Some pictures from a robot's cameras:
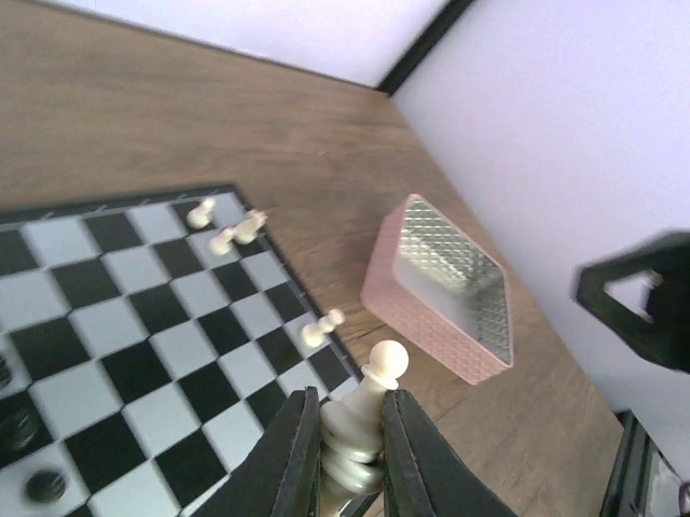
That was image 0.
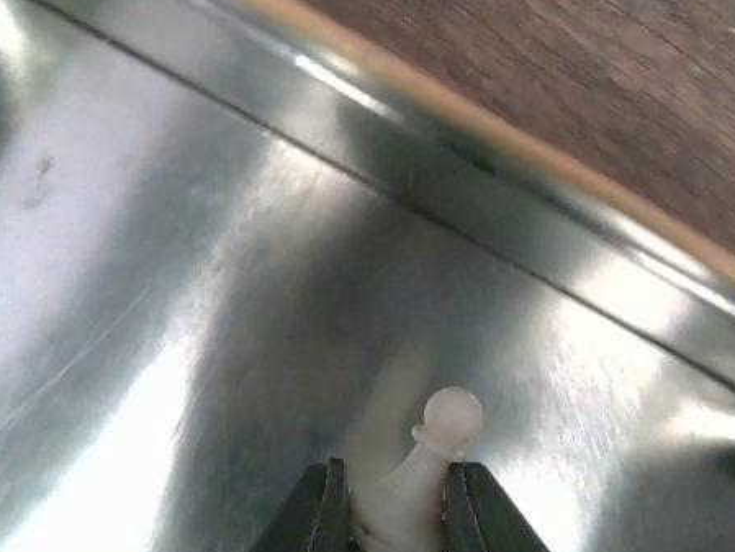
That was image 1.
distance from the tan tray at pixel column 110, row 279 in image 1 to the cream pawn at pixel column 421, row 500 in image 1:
64 millimeters
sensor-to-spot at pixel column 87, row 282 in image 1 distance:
108 millimeters
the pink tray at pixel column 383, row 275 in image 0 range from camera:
417 millimeters
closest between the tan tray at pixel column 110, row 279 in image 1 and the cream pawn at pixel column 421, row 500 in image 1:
The cream pawn
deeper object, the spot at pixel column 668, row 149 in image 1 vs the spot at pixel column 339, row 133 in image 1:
The spot at pixel column 668, row 149 in image 1
